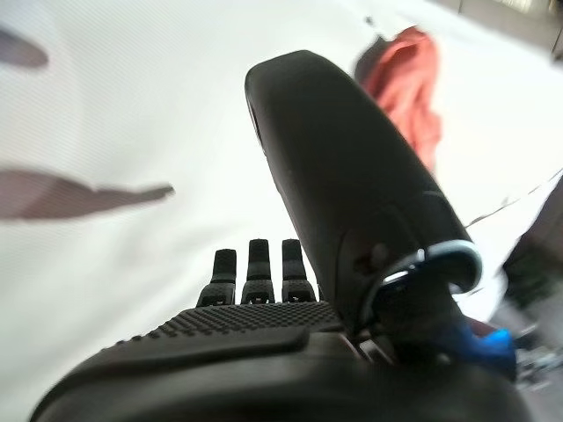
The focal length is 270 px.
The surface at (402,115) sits 30.8 centimeters from the camera.
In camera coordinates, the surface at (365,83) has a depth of 29.9 centimeters.
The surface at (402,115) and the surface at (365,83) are 5.7 centimeters apart.
